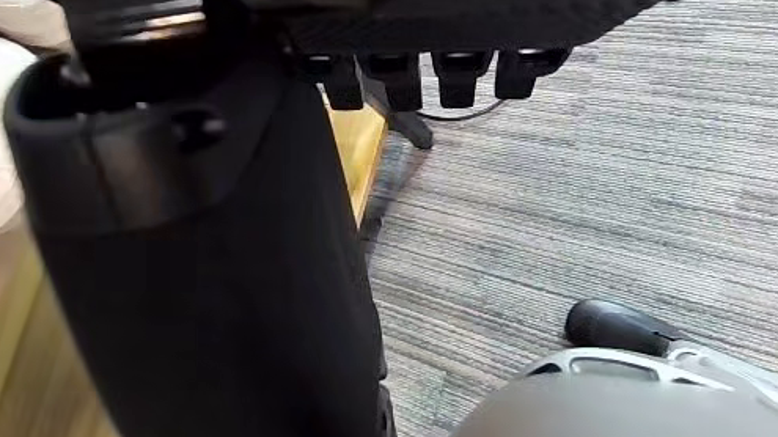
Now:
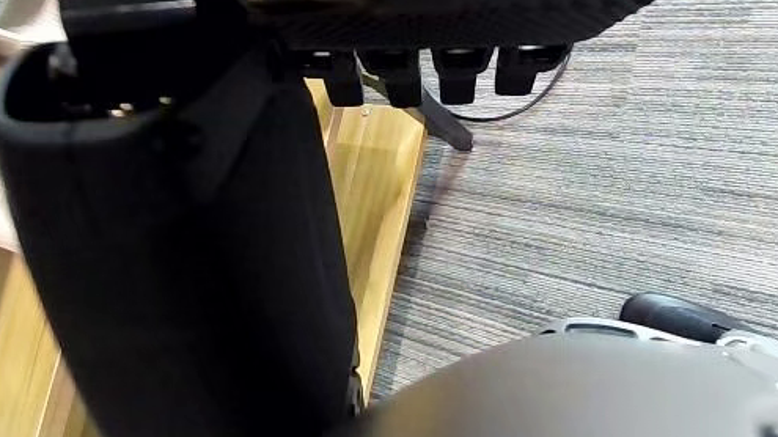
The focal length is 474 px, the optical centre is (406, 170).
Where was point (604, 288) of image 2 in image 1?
[553, 293]
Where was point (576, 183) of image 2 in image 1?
[531, 187]
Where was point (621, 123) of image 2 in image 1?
[578, 131]
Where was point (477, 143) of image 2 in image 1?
[437, 142]
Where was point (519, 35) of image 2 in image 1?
on the gripper
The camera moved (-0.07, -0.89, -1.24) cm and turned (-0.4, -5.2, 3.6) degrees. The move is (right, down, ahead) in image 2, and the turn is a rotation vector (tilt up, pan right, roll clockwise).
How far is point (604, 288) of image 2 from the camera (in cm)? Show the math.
In image 1: (553, 293)
Lens distortion: small
Without the rotation = (553, 293) rotated by (0.4, 5.2, -3.6) degrees = (609, 282)
Disparity in y = 282 - 288 = -6 px, too small to triangulate
Depth ≈ 53.3 cm
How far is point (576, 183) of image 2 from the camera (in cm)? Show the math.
In image 1: (531, 187)
Lens distortion: small
Without the rotation = (531, 187) rotated by (0.4, 5.2, -3.6) degrees = (579, 175)
Disparity in y = 175 - 183 = -8 px, too small to triangulate
Depth ≈ 56.9 cm
